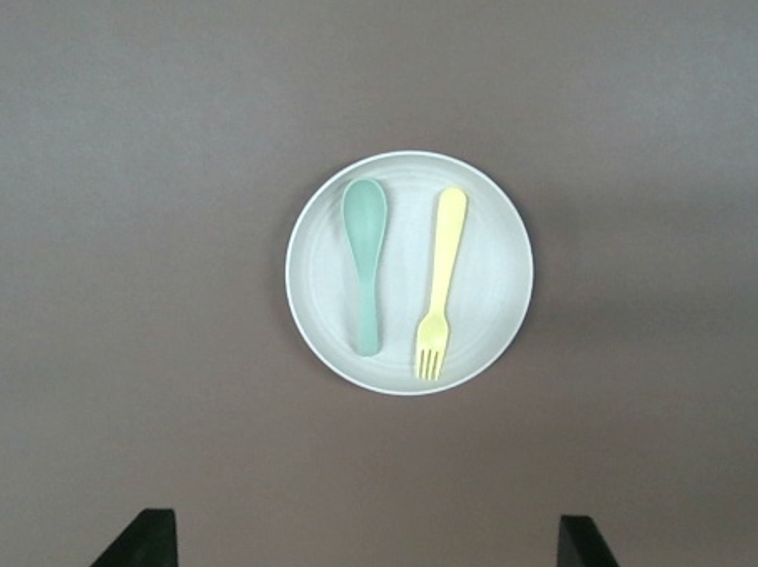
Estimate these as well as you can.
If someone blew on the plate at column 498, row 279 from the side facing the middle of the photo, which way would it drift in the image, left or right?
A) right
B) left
A
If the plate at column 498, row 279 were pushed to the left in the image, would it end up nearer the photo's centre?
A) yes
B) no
A
